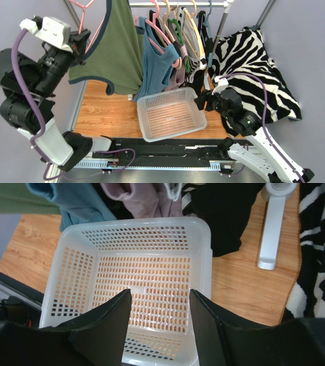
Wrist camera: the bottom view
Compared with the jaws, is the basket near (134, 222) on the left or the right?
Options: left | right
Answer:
left
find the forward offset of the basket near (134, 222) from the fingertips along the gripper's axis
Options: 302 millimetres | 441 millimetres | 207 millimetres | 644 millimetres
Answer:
207 millimetres
